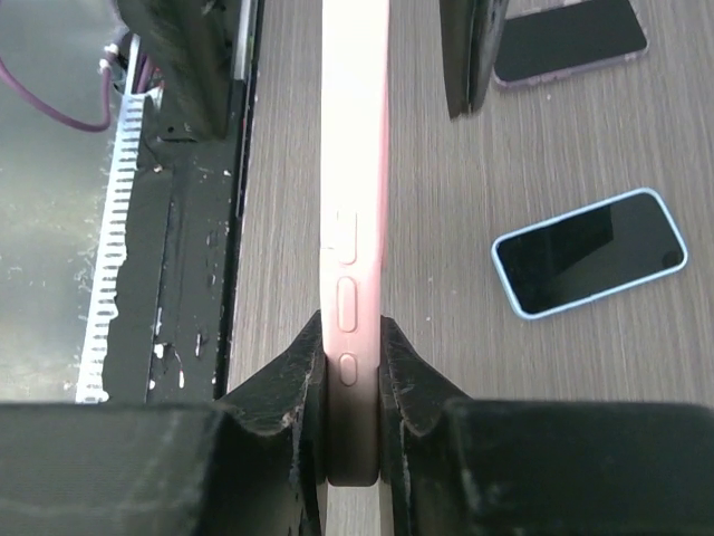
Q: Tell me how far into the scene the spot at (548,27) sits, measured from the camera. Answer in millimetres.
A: Around 462 mm.
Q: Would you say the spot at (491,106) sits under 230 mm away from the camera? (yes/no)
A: No.
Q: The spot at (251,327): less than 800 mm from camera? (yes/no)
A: Yes.
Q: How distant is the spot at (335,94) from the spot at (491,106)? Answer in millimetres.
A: Around 408 mm.
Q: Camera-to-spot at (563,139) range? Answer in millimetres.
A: Around 441 mm.
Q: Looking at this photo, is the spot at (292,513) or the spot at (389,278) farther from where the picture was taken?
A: The spot at (389,278).
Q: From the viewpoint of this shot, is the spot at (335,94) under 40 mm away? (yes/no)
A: No.
